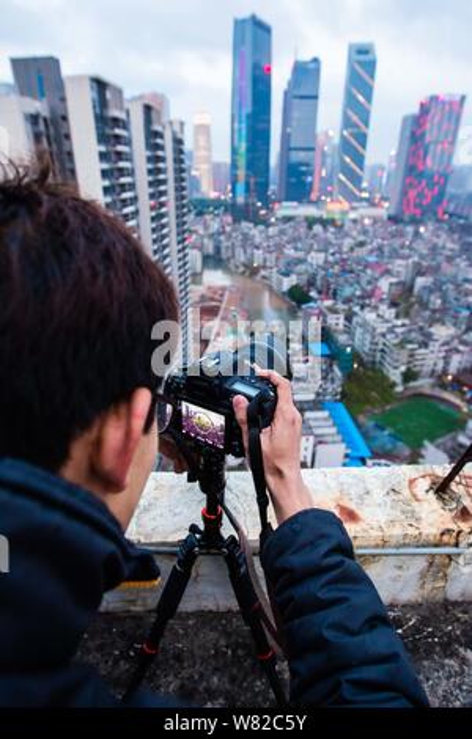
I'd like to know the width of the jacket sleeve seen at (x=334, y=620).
Around 0.159 m across.

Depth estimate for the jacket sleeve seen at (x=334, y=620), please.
0.758 m.

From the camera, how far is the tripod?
Estimated at 1.166 m.

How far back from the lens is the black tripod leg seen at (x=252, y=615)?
Roughly 1.162 m.

